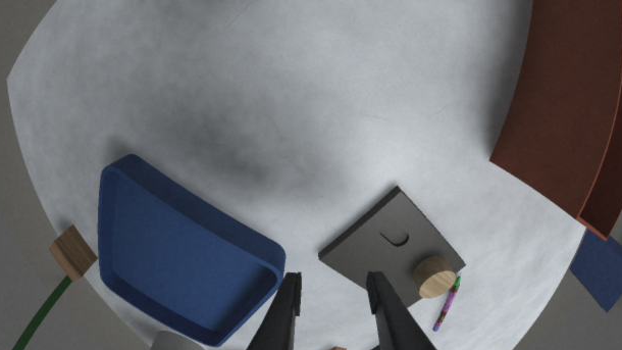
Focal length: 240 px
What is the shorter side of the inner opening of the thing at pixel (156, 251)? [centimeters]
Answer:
15
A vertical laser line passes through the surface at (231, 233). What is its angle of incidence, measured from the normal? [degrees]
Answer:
90
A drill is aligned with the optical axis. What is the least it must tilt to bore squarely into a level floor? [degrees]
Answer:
22
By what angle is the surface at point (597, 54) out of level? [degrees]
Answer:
90
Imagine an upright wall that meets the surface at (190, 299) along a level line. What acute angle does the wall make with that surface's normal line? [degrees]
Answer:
0
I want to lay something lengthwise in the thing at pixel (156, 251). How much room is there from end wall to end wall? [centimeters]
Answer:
17
